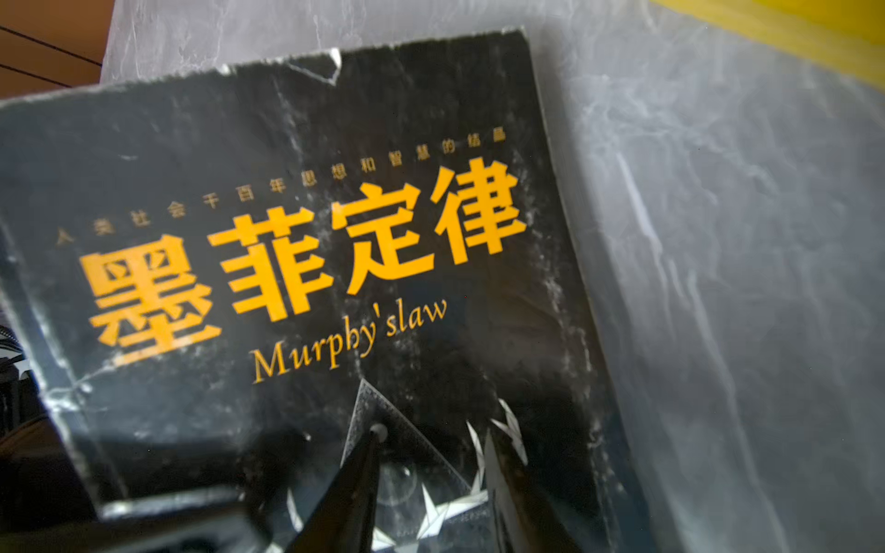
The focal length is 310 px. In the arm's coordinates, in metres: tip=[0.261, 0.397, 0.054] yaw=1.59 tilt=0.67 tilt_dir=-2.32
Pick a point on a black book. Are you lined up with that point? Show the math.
Black book: at (287, 256)
Going straight down, the gripper lands at: (428, 445)
Offset right in the picture ≈ -0.031 m
Offset up in the picture ≈ 0.054 m
Picture right, in the arm's axes = (cos(yaw), sin(yaw)) = (cos(1.59), sin(1.59)) = (-0.019, 1.000)
Picture up, in the arm's axes = (-sin(yaw), cos(yaw)) = (-1.000, -0.019)
Move = offset right * picture right + offset up * picture up = -0.031 * (-0.019, 1.000) + 0.054 * (-1.000, -0.019) = (-0.053, -0.032) m
New position = tip + move = (0.261, 0.397) + (-0.053, -0.032) = (0.208, 0.365) m
Length of the move = sqrt((-0.053)^2 + (-0.032)^2) = 0.062 m
Lined up (within 0.02 m)? 0.062 >= 0.02, so no
